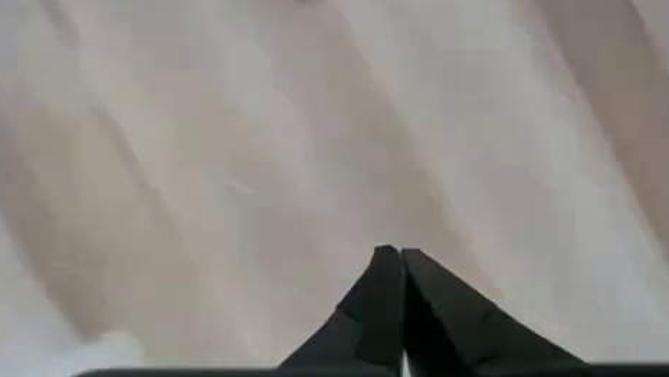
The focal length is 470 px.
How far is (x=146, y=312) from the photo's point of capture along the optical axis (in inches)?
7.53

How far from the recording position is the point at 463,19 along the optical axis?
0.552 feet

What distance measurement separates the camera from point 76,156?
0.191 metres

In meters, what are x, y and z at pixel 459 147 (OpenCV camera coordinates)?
(0.047, -0.015, 0.171)

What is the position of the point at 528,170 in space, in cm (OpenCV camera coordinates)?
(7.2, -0.7, 16.8)

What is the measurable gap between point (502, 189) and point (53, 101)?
17.8 cm

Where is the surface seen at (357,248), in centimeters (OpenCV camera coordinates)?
(0.9, 2.3, 17.8)

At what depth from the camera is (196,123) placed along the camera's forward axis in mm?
184

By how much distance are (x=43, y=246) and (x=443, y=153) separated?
0.539ft

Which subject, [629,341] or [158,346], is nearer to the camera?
[629,341]

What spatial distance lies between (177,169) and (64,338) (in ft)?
0.282

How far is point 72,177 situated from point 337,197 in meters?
0.107

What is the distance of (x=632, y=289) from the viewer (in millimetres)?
164

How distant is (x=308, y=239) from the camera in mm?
180

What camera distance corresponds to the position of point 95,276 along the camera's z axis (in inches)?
7.61

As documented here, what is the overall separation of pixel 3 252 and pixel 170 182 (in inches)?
3.05

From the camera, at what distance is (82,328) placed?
19.5 cm

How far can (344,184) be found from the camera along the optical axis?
177 mm

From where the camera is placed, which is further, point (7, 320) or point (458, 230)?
point (7, 320)

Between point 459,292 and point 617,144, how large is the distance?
12.1cm
